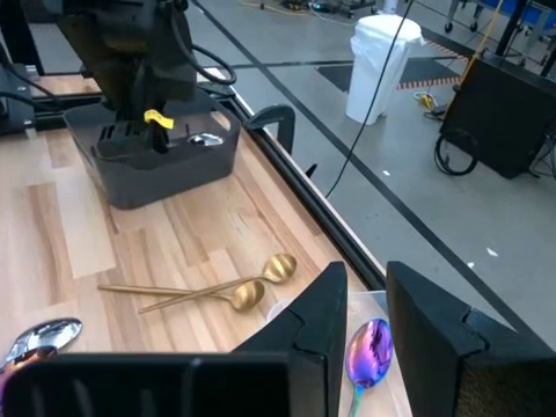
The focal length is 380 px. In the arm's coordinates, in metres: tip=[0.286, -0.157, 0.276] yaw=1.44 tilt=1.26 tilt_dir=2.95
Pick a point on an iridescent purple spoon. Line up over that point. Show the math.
Iridescent purple spoon: at (370, 346)
Where the gripper would land: below the image
Offset right in the image ≈ 0.068 m
Offset up in the image ≈ 0.127 m
Image right, in the arm's axes = (cos(yaw), sin(yaw)) = (cos(1.44), sin(1.44)) = (0.130, 0.991)
Image up, in the arm's axes = (-sin(yaw), cos(yaw)) = (-0.991, 0.130)
Move = offset right · image right + offset up · image up = 0.068 · (0.130, 0.991) + 0.127 · (-0.991, 0.130) = (-0.117, 0.084) m
Target = tip + move = (0.286, -0.157) + (-0.117, 0.084) = (0.169, -0.073) m
Distance to move = √((-0.117)² + 0.084²) = 0.144 m
Lined up before moving (within 0.02 m)? 0.144 ≥ 0.02, so no
